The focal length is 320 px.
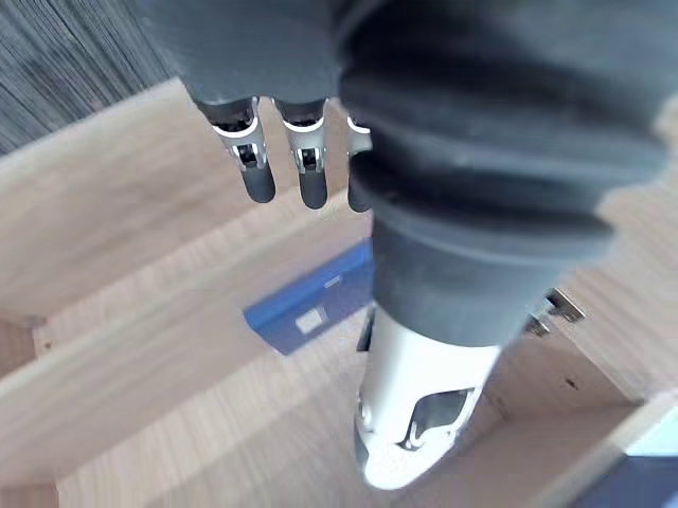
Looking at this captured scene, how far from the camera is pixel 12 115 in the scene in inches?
20.94

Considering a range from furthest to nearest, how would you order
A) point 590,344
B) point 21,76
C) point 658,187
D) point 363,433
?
point 21,76
point 590,344
point 658,187
point 363,433

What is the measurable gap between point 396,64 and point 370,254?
41.4 centimetres

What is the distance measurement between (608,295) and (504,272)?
268 mm

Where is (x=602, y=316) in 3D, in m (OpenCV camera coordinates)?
(0.230, 0.049, 0.291)

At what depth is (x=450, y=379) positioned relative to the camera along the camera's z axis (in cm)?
11.4

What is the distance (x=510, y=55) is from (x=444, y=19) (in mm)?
14

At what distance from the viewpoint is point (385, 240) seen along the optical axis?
94 mm

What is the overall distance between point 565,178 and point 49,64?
2.491ft

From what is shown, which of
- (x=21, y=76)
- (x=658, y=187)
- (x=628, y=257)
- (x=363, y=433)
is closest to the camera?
(x=363, y=433)

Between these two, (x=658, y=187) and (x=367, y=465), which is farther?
(x=658, y=187)

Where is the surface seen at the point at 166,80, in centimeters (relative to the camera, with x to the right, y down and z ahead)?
(-34.8, -34.9, 61.5)

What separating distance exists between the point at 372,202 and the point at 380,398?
0.085 m

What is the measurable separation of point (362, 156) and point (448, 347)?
0.066 m

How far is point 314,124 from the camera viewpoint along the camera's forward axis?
0.546ft

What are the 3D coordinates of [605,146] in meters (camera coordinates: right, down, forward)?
(0.051, -0.023, 0.064)

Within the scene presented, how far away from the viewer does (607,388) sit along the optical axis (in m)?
0.319

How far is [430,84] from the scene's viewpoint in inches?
2.55

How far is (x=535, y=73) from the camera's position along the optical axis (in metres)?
0.061

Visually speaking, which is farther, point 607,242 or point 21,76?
point 21,76

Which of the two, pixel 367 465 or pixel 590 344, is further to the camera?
pixel 590 344

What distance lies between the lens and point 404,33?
2.60 inches

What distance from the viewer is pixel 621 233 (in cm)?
24.8
